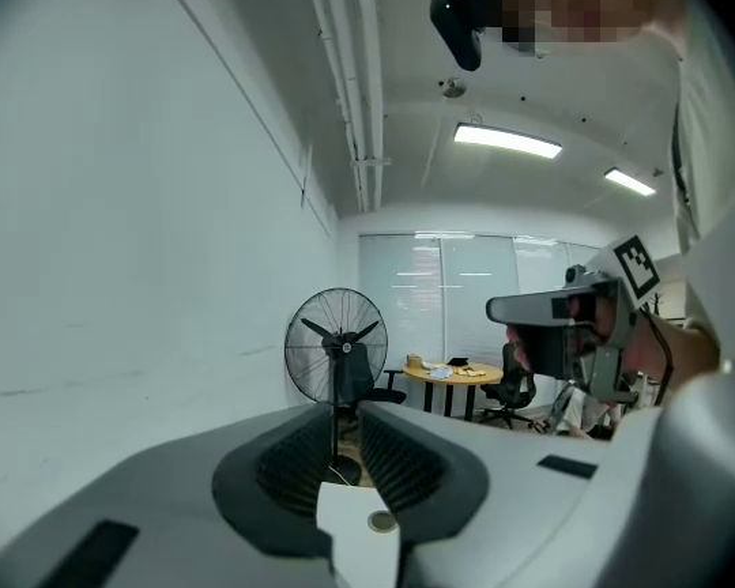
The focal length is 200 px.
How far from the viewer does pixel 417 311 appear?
2653 millimetres

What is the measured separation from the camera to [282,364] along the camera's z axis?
41.66 inches

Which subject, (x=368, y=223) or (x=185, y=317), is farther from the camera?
(x=368, y=223)

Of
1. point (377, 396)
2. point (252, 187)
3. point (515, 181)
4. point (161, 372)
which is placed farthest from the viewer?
point (515, 181)

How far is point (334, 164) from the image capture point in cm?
255.3

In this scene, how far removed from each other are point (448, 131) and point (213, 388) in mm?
3454

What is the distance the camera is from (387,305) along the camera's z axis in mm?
2691

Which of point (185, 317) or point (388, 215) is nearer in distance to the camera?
point (185, 317)

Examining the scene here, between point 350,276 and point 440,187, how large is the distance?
1.904m

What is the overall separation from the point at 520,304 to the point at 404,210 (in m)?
2.929

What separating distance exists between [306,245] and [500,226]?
276.4 cm

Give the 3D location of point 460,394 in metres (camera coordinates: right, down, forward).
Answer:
(1.199, 1.251, 2.362)

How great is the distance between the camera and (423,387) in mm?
2450

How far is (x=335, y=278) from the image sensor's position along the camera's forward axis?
2565mm

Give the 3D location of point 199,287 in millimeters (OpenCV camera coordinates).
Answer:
(-502, -21, 500)

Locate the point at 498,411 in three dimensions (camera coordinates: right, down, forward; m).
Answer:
(1.624, 1.405, 2.100)

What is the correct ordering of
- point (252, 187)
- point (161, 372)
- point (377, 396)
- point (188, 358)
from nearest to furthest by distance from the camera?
point (161, 372) < point (188, 358) < point (252, 187) < point (377, 396)

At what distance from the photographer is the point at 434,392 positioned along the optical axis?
2423 mm

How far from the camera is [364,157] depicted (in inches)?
70.39

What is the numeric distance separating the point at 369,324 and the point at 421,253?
1628mm

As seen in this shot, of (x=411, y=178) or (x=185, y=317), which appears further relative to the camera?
(x=411, y=178)

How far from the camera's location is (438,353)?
2560mm

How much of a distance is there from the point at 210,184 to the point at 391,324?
241.7 centimetres
